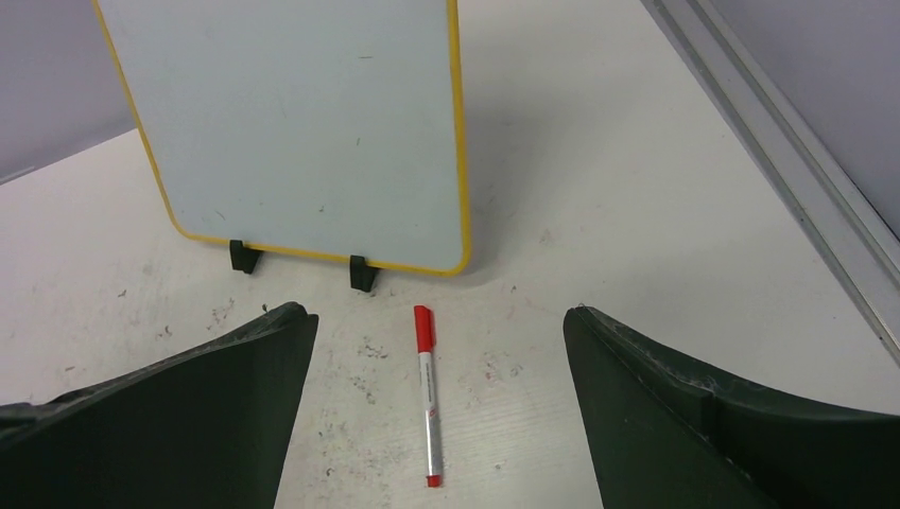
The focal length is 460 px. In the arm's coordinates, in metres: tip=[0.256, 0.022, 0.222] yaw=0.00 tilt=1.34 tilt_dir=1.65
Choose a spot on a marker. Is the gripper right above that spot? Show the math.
Marker: at (422, 313)
Spot straight below the gripper: (532, 405)
Error right in the picture ≈ -0.086 m
Error up in the picture ≈ 0.078 m
Picture right, in the arm's axes = (cos(yaw), sin(yaw)) = (cos(0.00), sin(0.00)) = (1.000, 0.000)
Picture up, in the arm's axes = (-sin(yaw), cos(yaw)) = (0.000, 1.000)
Move = error right * picture right + error up * picture up = -0.086 * (1.000, 0.000) + 0.078 * (0.000, 1.000) = (-0.086, 0.078) m
Goal = tip + move = (0.256, 0.022) + (-0.086, 0.078) = (0.170, 0.100) m
Length of the move = sqrt((-0.086)^2 + 0.078^2) = 0.116 m
Lined up (within 0.02 m)? 0.116 >= 0.02, so no
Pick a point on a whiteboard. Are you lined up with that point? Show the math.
Whiteboard: at (295, 94)
Spot straight below the gripper: (532, 405)
Error right in the picture ≈ -0.152 m
Error up in the picture ≈ 0.225 m
Picture right, in the arm's axes = (cos(yaw), sin(yaw)) = (cos(0.00), sin(0.00)) = (1.000, 0.000)
Picture up, in the arm's axes = (-sin(yaw), cos(yaw)) = (0.000, 1.000)
Move = error right * picture right + error up * picture up = -0.152 * (1.000, 0.000) + 0.225 * (0.000, 1.000) = (-0.152, 0.225) m
Goal = tip + move = (0.256, 0.022) + (-0.152, 0.225) = (0.104, 0.247) m
Length of the move = sqrt((-0.152)^2 + 0.225^2) = 0.272 m
Lined up (within 0.02 m)? 0.272 >= 0.02, so no
